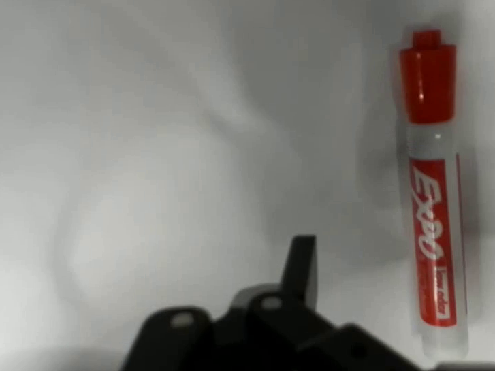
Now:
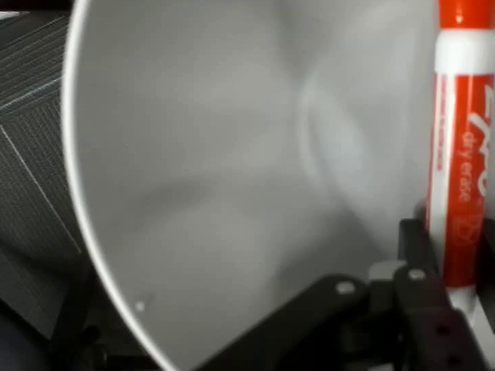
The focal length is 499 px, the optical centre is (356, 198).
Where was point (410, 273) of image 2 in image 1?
on the gripper
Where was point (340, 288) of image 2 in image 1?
on the gripper
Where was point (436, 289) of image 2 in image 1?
on the gripper
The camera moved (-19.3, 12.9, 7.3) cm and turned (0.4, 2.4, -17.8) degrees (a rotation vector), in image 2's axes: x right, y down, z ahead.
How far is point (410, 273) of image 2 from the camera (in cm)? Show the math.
Same point in image 1: it moves with the camera, so can't triangulate
Depth by eye ~ 12.8 cm
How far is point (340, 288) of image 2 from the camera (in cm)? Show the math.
Same point in image 1: it moves with the camera, so can't triangulate
Depth by eye ~ 11.8 cm
